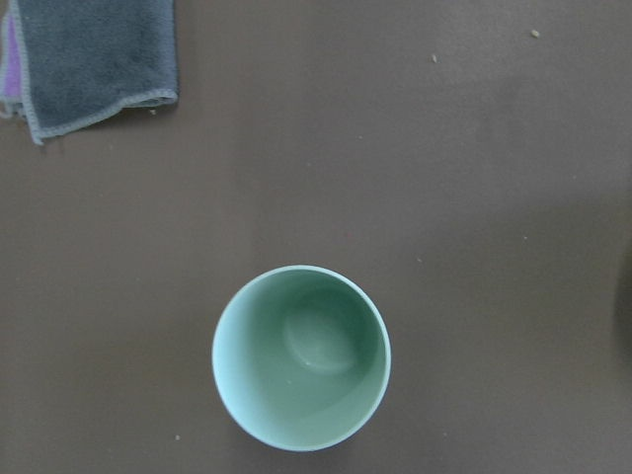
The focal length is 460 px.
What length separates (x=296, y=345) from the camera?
27.6 cm

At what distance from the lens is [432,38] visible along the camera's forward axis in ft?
0.887

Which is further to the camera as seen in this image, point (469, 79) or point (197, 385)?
point (197, 385)

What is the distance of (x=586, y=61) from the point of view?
25.5 centimetres

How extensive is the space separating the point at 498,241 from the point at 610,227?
5.9 cm

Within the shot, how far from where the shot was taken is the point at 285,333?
0.904 ft

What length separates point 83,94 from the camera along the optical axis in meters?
0.299

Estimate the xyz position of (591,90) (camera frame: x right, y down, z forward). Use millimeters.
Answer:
(153, -81, 254)

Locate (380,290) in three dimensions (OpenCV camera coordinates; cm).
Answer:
(3.7, 3.3, 27.0)

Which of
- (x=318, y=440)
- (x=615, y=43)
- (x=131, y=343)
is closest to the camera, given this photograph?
(x=318, y=440)

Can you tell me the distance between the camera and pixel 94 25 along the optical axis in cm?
30.0

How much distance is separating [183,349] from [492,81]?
0.247m

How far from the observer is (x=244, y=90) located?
0.290m

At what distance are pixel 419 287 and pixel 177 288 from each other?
15.1 cm

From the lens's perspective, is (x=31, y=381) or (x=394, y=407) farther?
(x=31, y=381)

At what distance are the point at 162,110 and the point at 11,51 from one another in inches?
4.68

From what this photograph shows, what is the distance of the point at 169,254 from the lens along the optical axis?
0.294 meters

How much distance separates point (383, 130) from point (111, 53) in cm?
18.4

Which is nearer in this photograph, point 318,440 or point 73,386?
point 318,440

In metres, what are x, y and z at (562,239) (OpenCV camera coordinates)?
(0.136, 0.002, 0.253)

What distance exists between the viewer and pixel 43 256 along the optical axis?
310 mm

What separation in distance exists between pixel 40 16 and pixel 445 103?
27.4 centimetres

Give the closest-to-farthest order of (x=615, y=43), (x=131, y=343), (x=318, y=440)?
1. (x=318, y=440)
2. (x=615, y=43)
3. (x=131, y=343)
